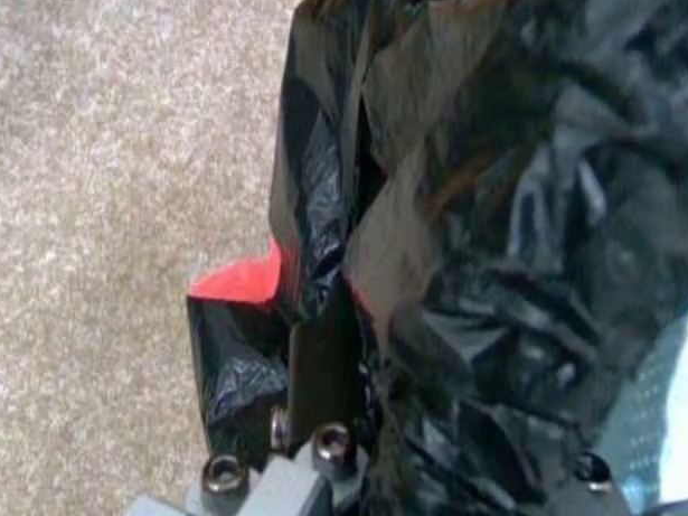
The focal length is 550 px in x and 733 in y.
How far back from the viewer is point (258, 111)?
40.1 cm

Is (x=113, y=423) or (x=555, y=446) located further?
(x=113, y=423)

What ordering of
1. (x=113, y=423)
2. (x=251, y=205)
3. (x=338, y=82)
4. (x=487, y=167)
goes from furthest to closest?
(x=251, y=205) → (x=113, y=423) → (x=338, y=82) → (x=487, y=167)

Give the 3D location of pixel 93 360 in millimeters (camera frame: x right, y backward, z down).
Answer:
(-149, -316, 46)

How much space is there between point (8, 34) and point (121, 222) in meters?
0.14

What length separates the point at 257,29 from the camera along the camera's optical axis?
42.6 cm

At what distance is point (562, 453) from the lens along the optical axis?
70mm

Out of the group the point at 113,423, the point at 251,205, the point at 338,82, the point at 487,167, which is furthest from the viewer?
the point at 251,205

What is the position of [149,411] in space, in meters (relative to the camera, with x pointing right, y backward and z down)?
(-0.115, -0.313, 0.068)

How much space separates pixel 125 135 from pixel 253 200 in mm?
93

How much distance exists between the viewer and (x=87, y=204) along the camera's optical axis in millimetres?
348

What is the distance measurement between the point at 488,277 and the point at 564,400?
15mm

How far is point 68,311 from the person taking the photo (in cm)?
32.2

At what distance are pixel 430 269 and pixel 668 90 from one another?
0.092 ft

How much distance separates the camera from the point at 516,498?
71mm

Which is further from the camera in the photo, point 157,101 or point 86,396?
point 157,101

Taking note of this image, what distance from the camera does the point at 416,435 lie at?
0.234 feet

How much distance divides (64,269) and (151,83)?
0.392 feet

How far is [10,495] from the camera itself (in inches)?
11.09

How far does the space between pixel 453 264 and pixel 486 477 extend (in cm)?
2.2

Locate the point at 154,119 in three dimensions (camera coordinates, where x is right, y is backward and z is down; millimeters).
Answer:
(-132, -379, -72)

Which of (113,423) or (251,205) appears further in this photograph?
(251,205)

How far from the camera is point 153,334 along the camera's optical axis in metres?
0.33
